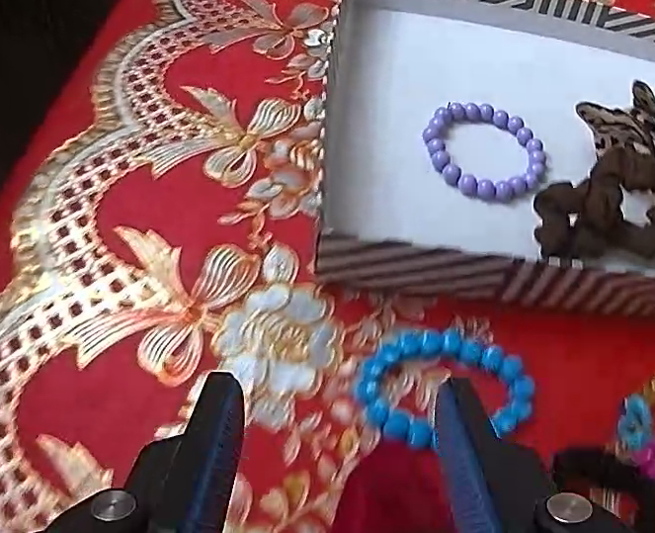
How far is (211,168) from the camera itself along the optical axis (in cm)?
29.8

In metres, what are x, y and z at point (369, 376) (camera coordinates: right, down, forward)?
(0.016, 0.043, 0.235)

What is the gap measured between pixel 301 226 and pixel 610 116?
17.0cm

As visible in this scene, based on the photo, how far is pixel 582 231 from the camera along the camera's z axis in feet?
0.862

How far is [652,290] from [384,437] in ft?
0.437

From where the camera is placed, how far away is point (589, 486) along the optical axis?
0.706ft

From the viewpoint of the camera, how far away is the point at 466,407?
0.355 ft

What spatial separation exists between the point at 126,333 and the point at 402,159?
0.528ft

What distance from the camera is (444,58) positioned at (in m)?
0.359

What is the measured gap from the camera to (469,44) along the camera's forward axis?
14.60 inches

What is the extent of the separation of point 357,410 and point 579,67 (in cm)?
28.2

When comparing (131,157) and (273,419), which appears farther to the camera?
(131,157)

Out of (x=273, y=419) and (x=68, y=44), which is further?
(x=68, y=44)

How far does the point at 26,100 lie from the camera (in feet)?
1.596

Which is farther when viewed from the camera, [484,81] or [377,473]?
[484,81]

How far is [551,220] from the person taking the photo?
0.262 m

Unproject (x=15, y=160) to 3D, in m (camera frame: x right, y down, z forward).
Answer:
(-0.279, -0.093, 0.487)

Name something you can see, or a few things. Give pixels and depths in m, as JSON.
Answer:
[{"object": "red tablecloth", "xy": [108, 236], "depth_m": 0.271}]
